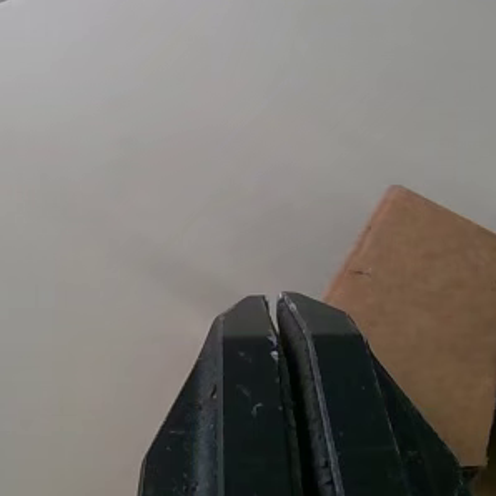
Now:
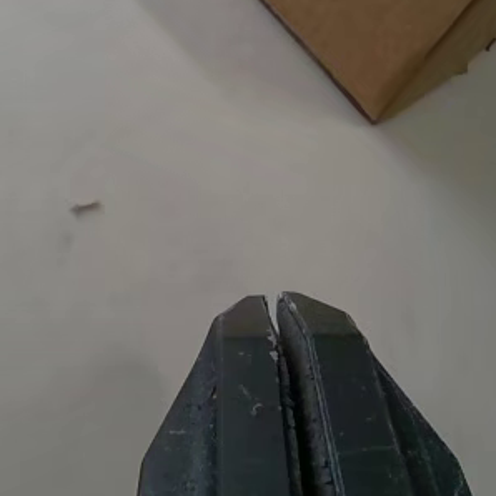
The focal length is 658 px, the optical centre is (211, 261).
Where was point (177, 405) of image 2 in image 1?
on the gripper
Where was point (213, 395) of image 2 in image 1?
on the gripper
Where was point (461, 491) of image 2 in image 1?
on the gripper
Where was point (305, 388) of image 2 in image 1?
on the gripper
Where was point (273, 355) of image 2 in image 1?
on the gripper
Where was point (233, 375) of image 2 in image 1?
on the gripper
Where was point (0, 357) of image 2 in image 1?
out of view
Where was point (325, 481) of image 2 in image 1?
on the gripper
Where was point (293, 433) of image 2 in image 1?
on the gripper
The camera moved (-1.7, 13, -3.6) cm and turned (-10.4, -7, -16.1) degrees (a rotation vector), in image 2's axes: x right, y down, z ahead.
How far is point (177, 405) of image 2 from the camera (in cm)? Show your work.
In image 1: it moves with the camera, so can't triangulate
Depth by eye ≈ 7.5 cm
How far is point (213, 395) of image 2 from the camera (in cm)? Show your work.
In image 1: it moves with the camera, so can't triangulate
Depth by eye ≈ 7.2 cm
